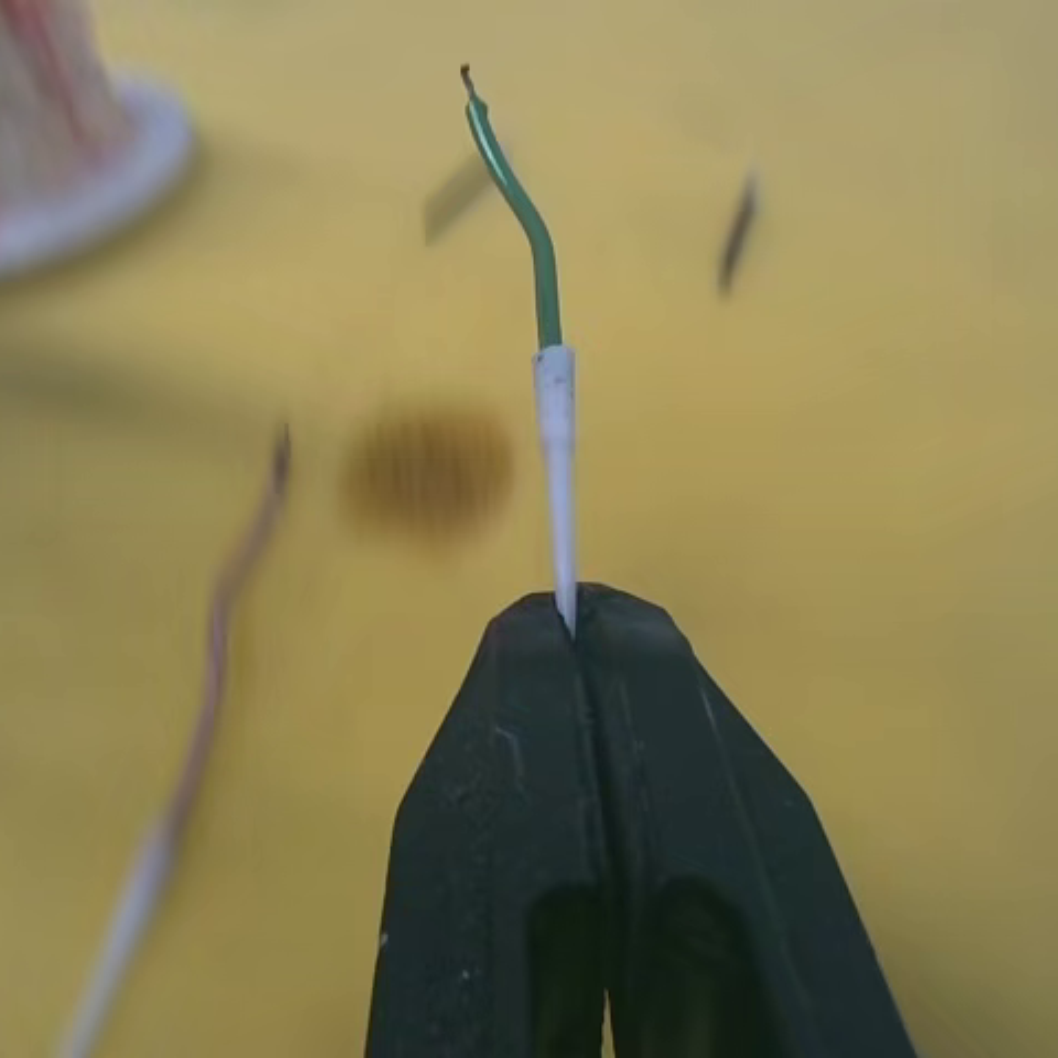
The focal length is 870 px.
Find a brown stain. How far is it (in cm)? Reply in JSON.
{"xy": [430, 472], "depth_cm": 17.4}
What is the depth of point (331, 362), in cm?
19.4
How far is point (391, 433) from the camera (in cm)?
18.1
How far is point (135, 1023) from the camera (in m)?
0.12
